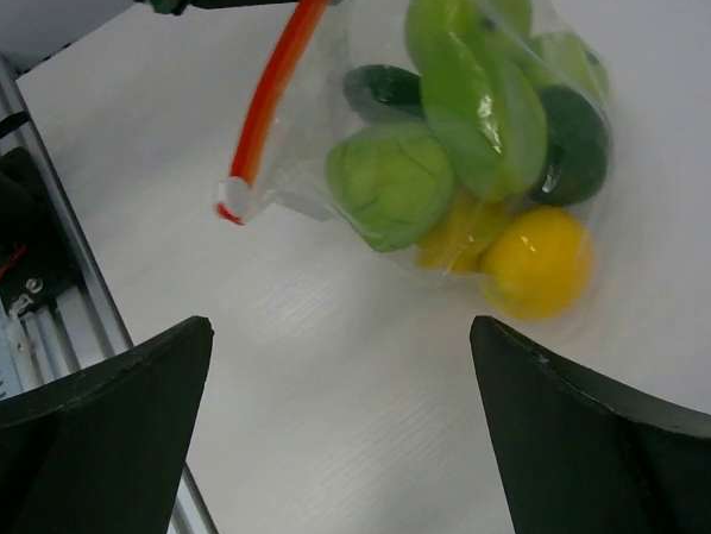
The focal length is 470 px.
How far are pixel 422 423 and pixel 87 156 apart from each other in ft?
1.40

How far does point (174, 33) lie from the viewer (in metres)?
0.54

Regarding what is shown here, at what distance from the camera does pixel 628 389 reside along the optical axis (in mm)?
93

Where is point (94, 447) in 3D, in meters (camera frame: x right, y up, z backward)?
(-0.046, -0.032, -0.080)

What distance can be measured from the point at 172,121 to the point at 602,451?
49.2 cm

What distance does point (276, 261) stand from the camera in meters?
0.38

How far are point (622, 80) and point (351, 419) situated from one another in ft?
1.15

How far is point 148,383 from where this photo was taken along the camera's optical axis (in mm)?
102

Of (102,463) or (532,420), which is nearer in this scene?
(102,463)

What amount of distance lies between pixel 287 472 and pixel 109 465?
0.24 meters

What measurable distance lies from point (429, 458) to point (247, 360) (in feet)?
0.48

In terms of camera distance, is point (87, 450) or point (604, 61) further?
point (604, 61)

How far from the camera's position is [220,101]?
0.47m

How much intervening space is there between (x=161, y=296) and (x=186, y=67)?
27.2 cm

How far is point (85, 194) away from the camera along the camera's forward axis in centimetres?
45.6

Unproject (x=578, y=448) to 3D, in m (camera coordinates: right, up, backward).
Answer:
(0.040, -0.032, -0.083)

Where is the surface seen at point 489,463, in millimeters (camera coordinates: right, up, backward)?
(82, -121, -287)

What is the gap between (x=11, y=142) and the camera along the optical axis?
50.6 cm

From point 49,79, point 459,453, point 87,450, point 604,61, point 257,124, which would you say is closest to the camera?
point 87,450

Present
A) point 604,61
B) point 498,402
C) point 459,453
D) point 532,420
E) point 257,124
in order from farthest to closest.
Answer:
point 604,61, point 459,453, point 257,124, point 498,402, point 532,420

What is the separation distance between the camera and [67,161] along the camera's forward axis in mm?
481

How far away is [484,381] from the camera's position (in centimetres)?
13.8

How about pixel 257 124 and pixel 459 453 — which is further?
pixel 459 453
